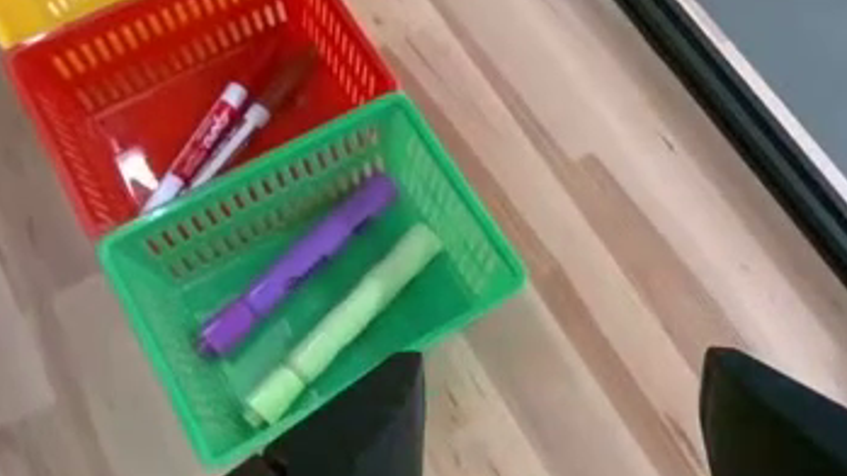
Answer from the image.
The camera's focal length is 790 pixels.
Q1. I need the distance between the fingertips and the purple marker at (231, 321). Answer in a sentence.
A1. Measured at the fingertips, my distance to the purple marker at (231, 321) is 286 mm.

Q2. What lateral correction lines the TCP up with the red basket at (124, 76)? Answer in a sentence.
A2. The horizontal offset in the image from the tool tip to the red basket at (124, 76) is 204 mm left.

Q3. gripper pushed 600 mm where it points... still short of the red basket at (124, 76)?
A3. No

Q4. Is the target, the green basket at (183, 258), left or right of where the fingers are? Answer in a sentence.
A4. The green basket at (183, 258) is positioned to the gripper's left.

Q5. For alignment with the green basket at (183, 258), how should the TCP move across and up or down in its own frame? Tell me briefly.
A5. Shift 157 mm left and 79 mm down.

